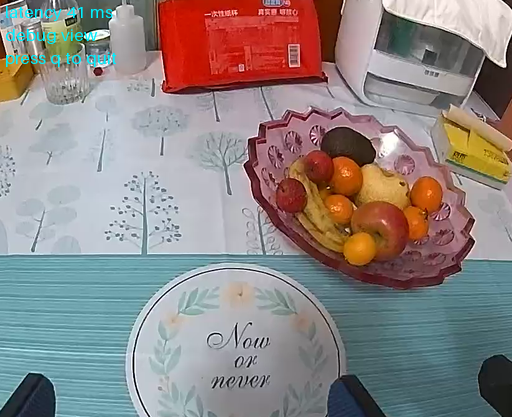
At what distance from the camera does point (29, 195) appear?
about 420 mm
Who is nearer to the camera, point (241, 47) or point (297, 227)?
point (297, 227)
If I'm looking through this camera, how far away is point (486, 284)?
about 436 mm
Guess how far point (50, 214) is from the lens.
about 404 mm
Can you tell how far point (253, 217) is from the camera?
about 442 mm
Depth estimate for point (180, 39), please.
about 547 mm
